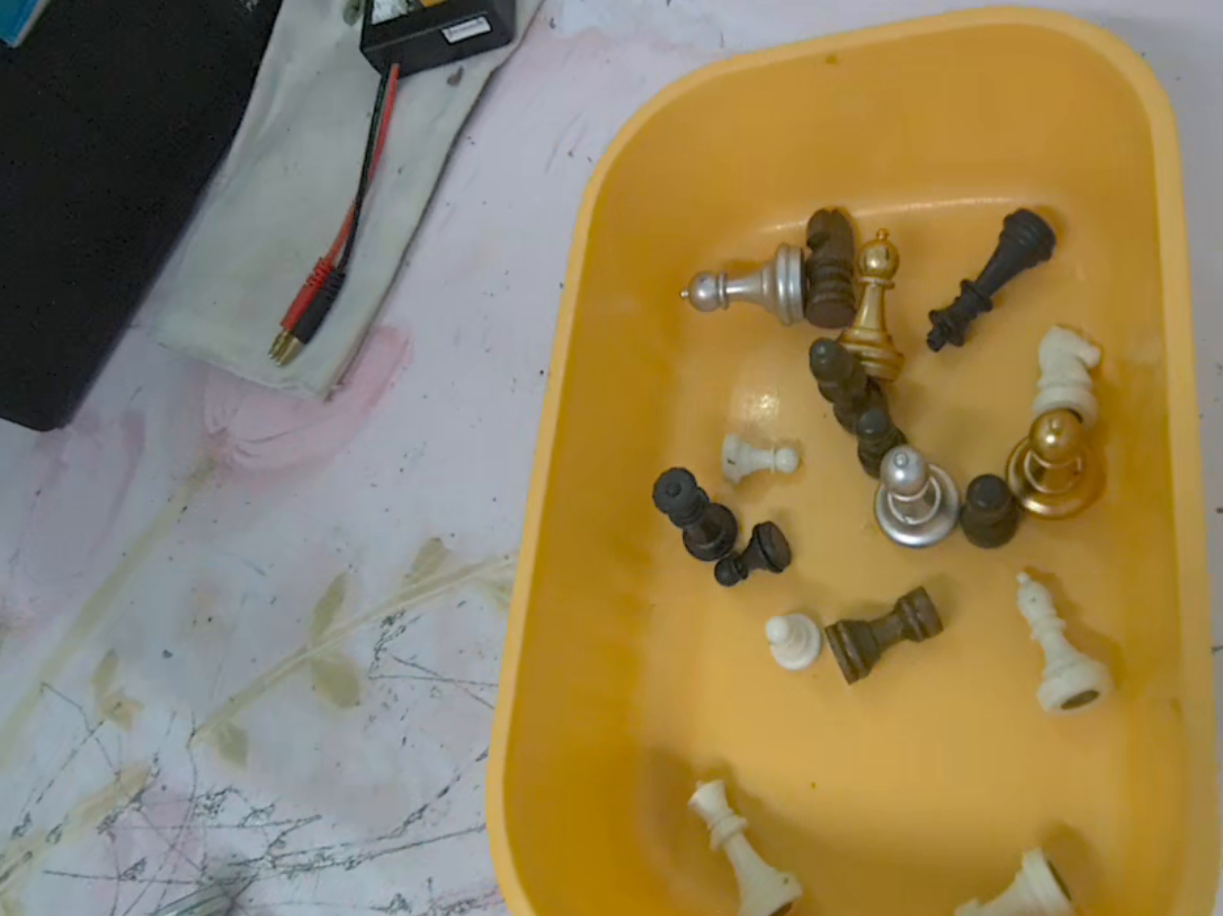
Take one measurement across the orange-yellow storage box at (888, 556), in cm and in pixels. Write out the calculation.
Real size ≈ 16.5 cm
Edge pixels: (515, 573), (1204, 543)
Size in the image = √((1204 - 515)² + (573 - 543)²) = 690 px
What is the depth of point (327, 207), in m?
0.39
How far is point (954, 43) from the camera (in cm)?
24.5
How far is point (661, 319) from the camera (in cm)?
30.1
